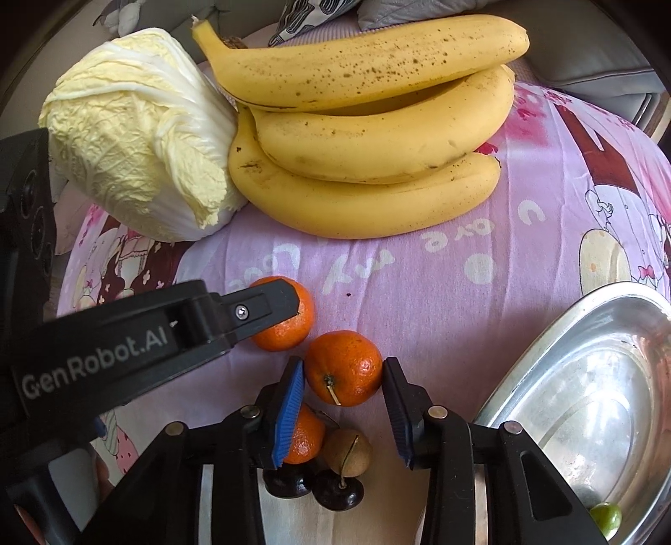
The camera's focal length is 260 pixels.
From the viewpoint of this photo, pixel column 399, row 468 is 113 mm away.
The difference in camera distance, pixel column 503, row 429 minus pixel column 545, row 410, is -35 mm.
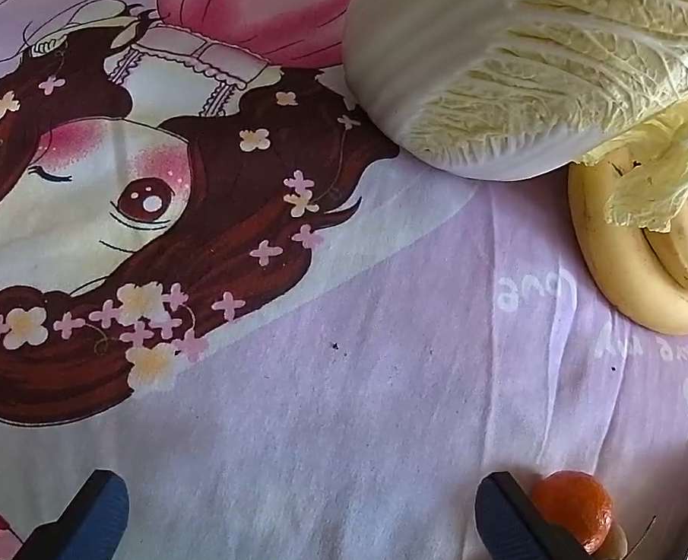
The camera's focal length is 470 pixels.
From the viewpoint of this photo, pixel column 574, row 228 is 222 mm away.
